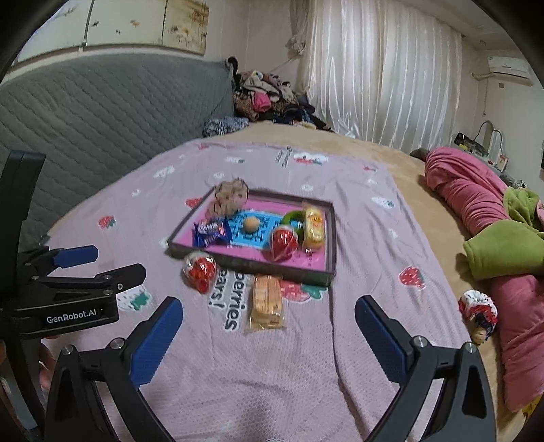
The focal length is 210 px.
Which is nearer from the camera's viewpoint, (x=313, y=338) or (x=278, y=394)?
(x=278, y=394)

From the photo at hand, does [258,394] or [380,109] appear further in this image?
[380,109]

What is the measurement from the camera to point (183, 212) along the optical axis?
1.570 feet

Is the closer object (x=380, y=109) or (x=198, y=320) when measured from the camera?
(x=198, y=320)

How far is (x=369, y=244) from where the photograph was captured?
16.36 inches

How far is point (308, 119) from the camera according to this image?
1.851 metres

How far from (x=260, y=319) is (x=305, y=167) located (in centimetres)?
58.9

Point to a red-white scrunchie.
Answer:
(478,311)

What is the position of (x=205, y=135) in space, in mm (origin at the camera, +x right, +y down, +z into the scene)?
(-420, -662, 1194)

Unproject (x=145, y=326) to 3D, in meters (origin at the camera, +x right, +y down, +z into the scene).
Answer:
(-0.056, 0.040, 0.076)

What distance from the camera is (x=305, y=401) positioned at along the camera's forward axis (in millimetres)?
182

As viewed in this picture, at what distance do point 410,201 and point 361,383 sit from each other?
655mm

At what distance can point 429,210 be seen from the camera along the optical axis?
22.90 inches

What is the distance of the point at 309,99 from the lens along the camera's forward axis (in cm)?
207.0

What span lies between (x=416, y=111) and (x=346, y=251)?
279.4 centimetres

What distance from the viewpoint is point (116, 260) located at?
0.329m

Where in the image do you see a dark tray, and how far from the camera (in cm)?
(252,265), 34.2 cm

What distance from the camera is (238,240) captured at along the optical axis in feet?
1.340

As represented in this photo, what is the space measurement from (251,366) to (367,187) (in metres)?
0.627
